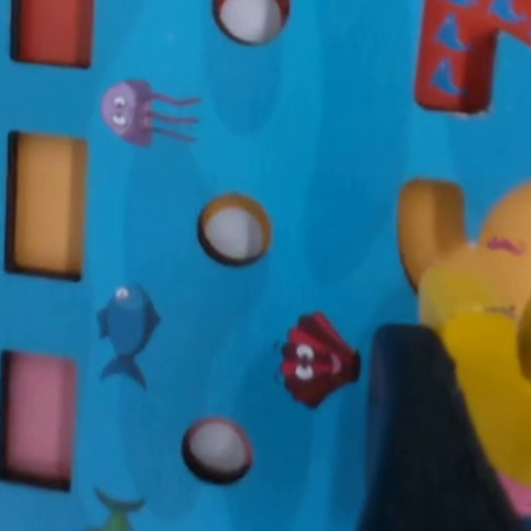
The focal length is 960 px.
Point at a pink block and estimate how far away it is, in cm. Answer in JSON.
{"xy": [41, 381], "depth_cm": 17.8}
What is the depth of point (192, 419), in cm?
17.0
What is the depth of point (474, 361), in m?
0.110
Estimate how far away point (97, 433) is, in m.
0.176
